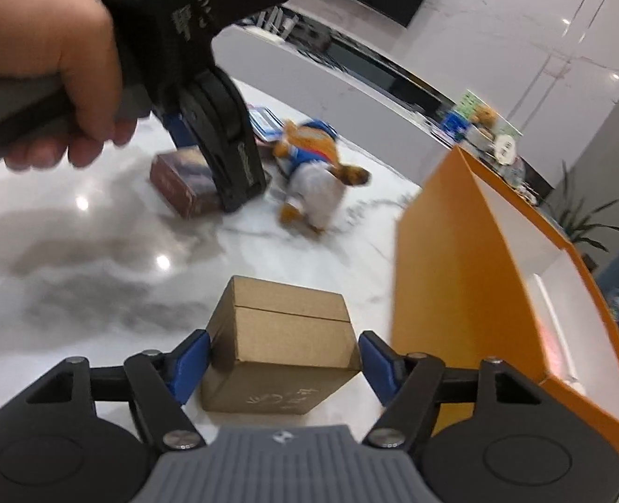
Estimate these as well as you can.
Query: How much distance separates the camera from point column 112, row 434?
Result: 5.0 centimetres
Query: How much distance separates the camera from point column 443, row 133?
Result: 162.1 centimetres
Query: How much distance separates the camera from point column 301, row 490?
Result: 4.4 centimetres
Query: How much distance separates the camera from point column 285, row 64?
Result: 149.3 centimetres
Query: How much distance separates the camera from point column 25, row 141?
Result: 11.2 centimetres
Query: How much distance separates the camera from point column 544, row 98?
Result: 137.8 centimetres
